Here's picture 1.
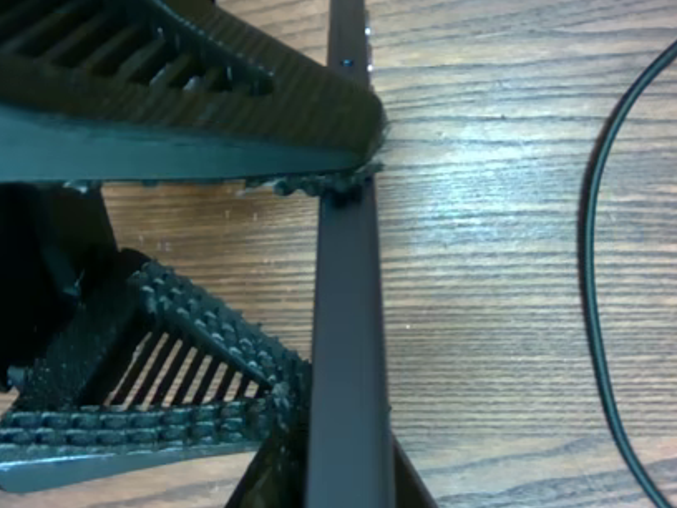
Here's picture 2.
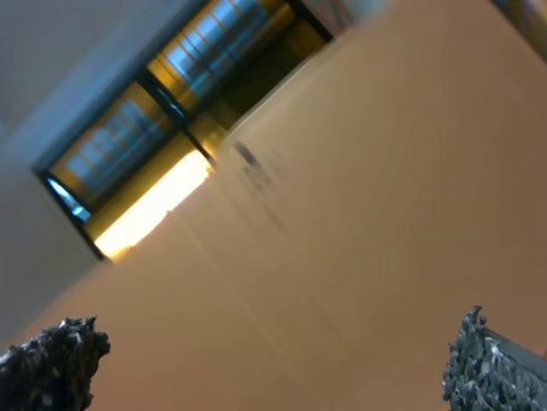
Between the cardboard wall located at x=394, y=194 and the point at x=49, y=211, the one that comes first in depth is the cardboard wall located at x=394, y=194.
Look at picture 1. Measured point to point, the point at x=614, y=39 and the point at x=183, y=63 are 20 cm apart.
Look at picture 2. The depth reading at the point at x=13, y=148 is 283 cm.
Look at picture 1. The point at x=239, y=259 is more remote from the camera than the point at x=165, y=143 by 17 cm.
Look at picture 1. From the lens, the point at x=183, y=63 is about 8 cm away.
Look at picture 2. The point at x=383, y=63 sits 80 cm from the camera.
